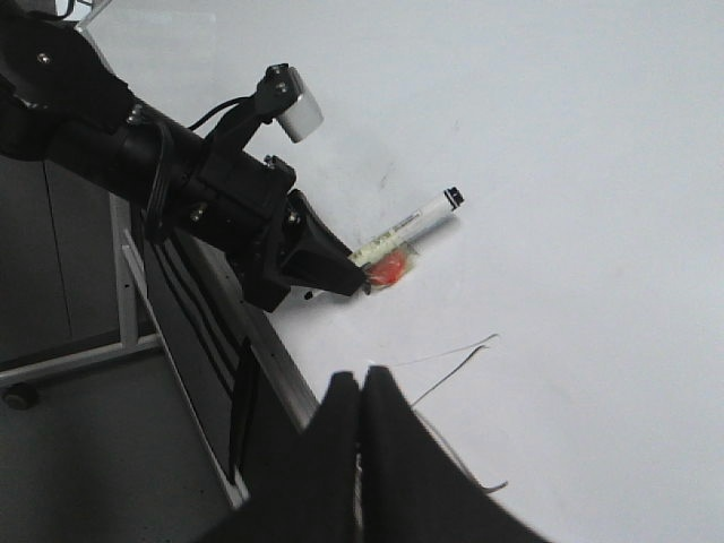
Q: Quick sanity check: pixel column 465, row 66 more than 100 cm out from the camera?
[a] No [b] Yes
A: a
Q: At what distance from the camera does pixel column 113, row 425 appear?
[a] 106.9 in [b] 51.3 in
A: b
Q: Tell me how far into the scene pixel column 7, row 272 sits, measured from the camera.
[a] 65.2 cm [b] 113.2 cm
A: b
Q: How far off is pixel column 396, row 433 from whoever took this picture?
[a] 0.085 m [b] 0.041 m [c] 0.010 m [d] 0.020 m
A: a
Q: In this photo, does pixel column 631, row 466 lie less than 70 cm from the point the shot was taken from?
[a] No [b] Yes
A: b
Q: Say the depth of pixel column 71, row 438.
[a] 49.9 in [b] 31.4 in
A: a
